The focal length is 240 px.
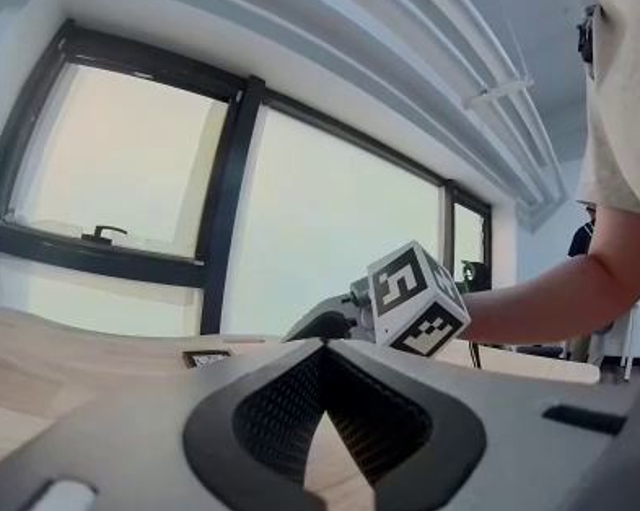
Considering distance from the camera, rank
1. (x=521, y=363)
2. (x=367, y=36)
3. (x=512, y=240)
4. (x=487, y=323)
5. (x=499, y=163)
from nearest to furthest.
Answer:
(x=487, y=323), (x=521, y=363), (x=367, y=36), (x=499, y=163), (x=512, y=240)

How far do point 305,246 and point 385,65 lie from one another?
3.354ft

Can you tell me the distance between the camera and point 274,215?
1117mm

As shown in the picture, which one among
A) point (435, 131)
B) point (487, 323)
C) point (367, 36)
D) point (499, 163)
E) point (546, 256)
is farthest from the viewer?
point (546, 256)

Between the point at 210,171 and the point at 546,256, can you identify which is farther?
the point at 546,256

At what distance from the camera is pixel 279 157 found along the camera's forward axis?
1118 mm

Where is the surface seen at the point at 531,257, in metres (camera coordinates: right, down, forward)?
(2.501, 0.107, 2.390)

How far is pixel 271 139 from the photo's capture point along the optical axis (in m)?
1.090

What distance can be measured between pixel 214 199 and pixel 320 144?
66.1 cm

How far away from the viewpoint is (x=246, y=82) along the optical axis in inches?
36.42

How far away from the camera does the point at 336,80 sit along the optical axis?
2.967 ft

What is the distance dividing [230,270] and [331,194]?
2.126ft

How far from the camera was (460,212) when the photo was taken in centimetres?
196.4

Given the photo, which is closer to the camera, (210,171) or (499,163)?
(210,171)

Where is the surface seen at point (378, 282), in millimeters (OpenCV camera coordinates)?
(55, 26, 231)

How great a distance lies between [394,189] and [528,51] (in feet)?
7.229

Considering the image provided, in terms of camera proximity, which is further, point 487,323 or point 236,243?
point 236,243

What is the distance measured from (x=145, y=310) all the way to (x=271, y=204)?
0.683 metres

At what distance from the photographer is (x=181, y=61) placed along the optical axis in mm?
771

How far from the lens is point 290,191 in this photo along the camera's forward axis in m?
1.157

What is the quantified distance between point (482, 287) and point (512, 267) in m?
1.039

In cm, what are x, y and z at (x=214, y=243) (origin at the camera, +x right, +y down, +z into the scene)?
(-39.8, -4.0, 88.8)

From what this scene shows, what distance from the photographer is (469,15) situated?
23.74 inches
